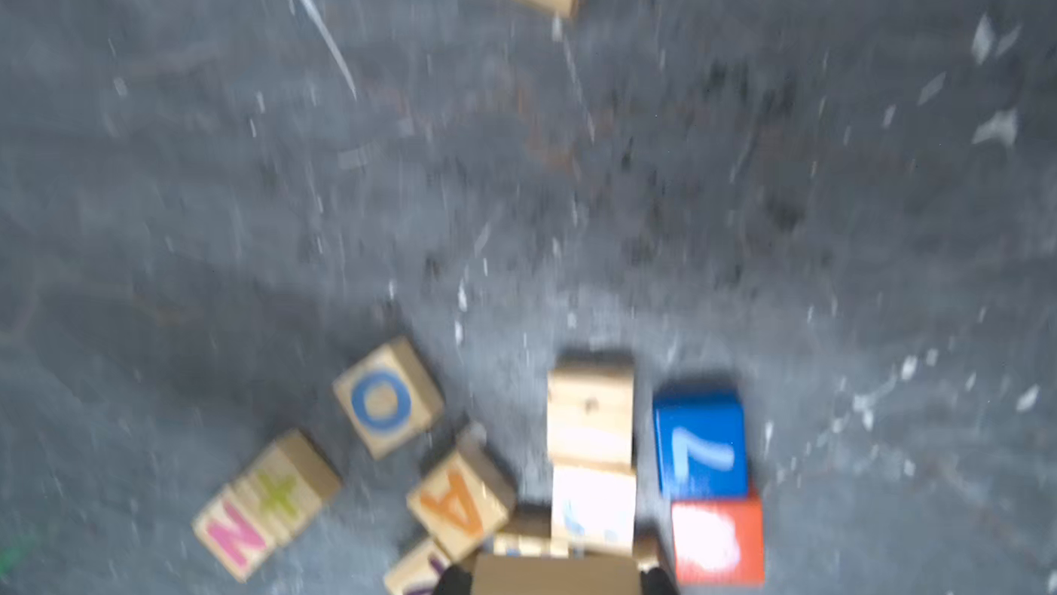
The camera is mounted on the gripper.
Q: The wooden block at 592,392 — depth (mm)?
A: Somewhere near 173 mm.
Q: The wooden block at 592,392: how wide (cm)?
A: It measures about 3.0 cm.
